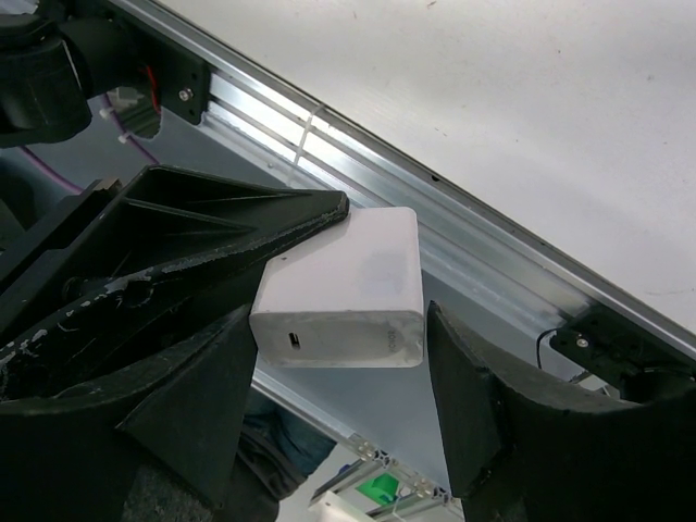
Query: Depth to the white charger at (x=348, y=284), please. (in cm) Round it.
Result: 14 cm.
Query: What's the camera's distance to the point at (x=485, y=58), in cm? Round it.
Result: 30 cm.
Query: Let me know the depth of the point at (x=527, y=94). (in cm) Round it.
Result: 30 cm.
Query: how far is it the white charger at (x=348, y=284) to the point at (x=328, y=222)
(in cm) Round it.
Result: 4 cm.
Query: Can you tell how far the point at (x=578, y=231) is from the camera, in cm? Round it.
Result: 35 cm.
